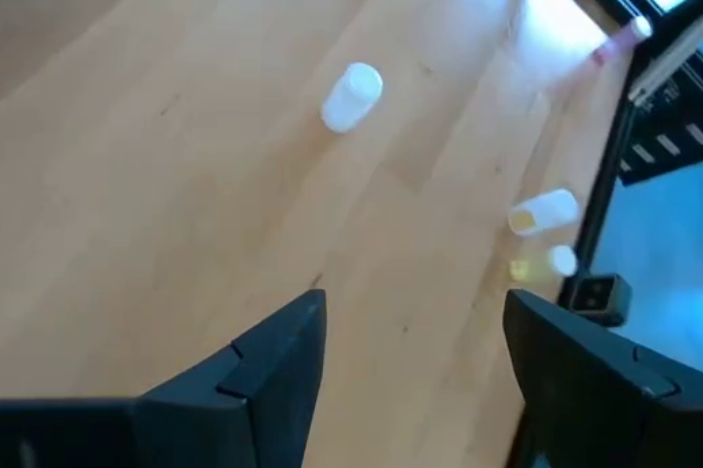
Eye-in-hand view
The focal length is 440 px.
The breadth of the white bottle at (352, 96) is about 34 mm.
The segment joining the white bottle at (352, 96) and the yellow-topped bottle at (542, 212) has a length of 207 mm.
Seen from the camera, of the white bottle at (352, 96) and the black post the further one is the black post.
